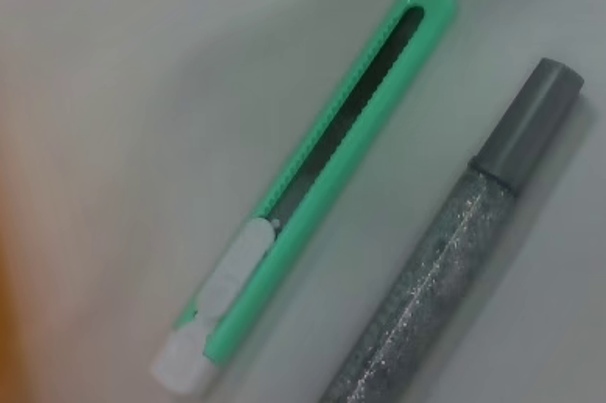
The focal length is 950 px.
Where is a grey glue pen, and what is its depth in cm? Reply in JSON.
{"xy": [430, 290], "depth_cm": 22.3}
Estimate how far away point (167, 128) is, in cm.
28.6
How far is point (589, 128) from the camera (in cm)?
23.4
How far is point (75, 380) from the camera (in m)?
0.265
